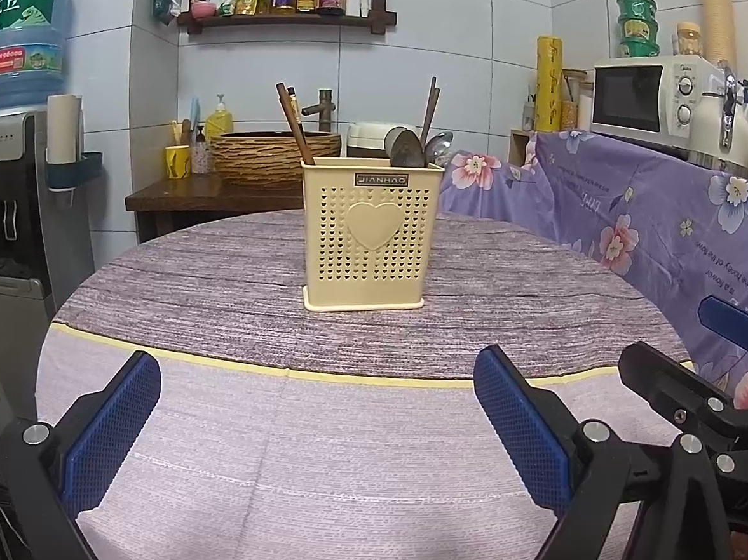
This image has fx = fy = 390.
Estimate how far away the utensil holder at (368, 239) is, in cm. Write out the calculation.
True size ≈ 12.9 cm
Opposite edges: (306, 234), (431, 234)
Apparent size = 431 − 306 = 125 px
Distance = focal length × true size ÷ apparent size = 390 × 12.9 ÷ 125 = 40.2 cm
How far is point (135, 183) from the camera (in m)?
1.015
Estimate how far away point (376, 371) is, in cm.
31.1
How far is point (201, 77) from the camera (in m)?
1.281
